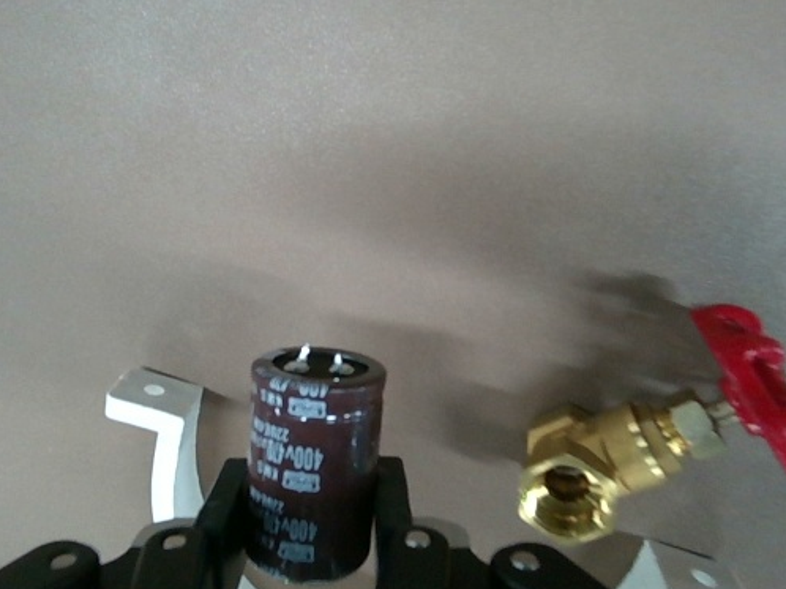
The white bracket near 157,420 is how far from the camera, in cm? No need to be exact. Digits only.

18

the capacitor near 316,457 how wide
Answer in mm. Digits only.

28

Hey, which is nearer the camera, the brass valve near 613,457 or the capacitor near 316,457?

capacitor

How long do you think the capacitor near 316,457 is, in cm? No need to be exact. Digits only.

5

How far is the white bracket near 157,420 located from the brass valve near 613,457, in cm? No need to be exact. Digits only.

13

